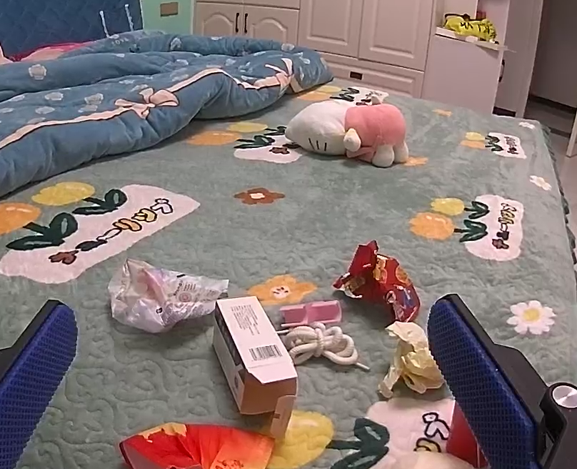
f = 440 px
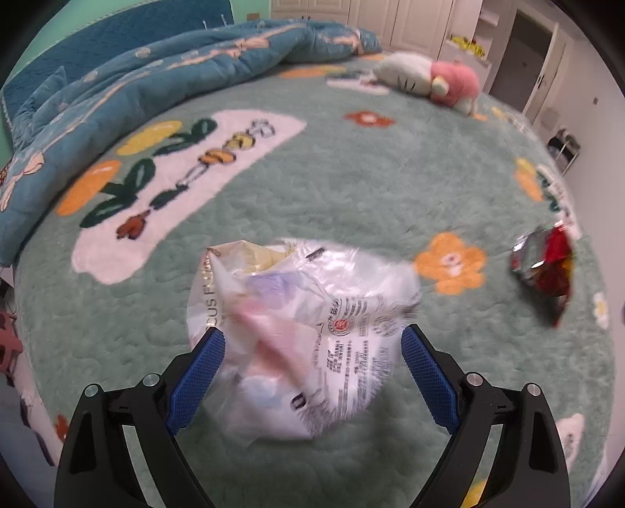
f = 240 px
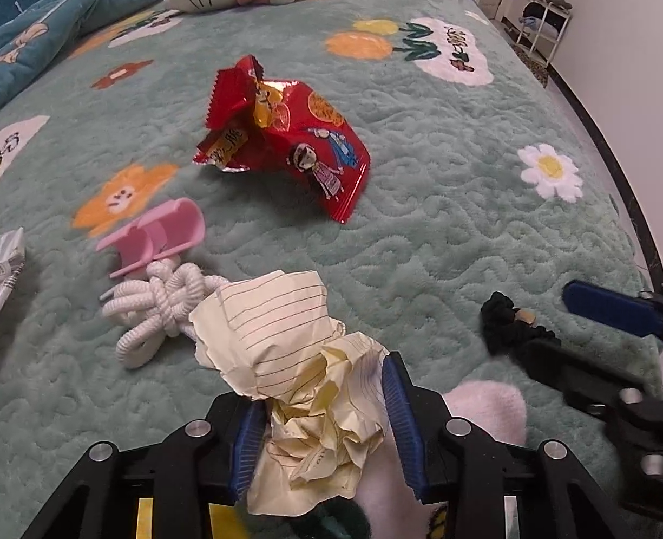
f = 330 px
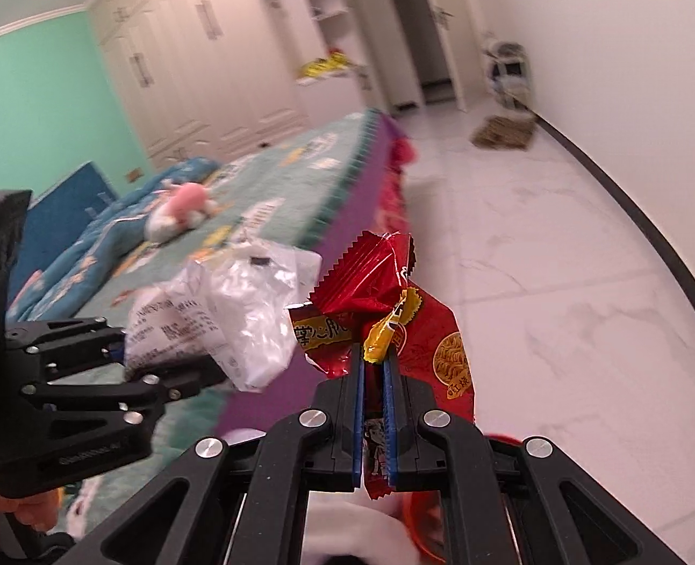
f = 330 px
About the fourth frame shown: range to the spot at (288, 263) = 18.1 centimeters
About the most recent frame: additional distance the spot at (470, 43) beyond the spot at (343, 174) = 175.1 centimeters
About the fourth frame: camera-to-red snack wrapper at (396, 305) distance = 12.8 centimeters
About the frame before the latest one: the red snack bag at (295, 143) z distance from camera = 16.4 centimeters
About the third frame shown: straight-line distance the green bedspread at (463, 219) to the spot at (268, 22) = 41.5 centimeters
